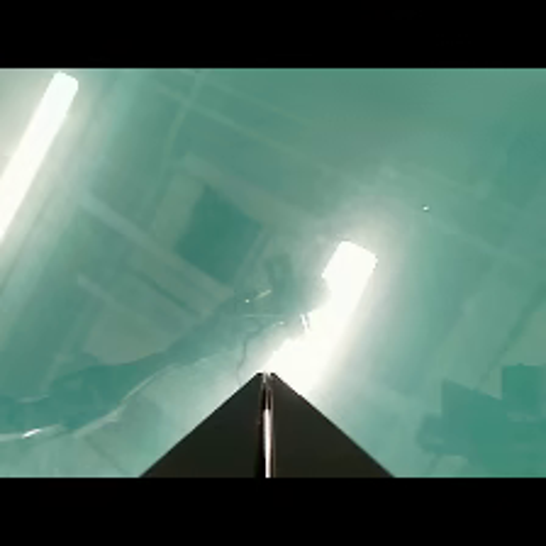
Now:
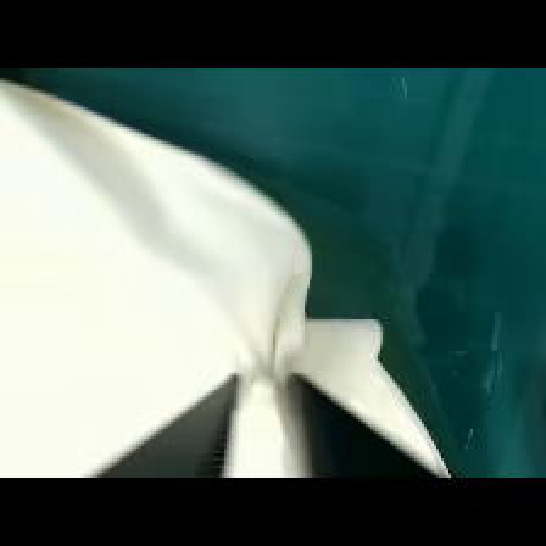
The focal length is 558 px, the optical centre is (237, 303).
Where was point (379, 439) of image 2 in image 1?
on the gripper
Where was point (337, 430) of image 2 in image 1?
on the gripper
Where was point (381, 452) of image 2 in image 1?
on the gripper
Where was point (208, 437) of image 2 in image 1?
on the gripper
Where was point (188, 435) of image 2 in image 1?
on the gripper
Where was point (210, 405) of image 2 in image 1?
on the gripper
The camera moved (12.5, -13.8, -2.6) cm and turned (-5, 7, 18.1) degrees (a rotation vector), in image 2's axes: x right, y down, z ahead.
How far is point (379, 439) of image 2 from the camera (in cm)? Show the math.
Match in image 1: it moves with the camera, so can't triangulate
Depth ~ 11.8 cm
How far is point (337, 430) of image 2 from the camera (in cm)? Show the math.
Match in image 1: it moves with the camera, so can't triangulate
Depth ~ 12.3 cm
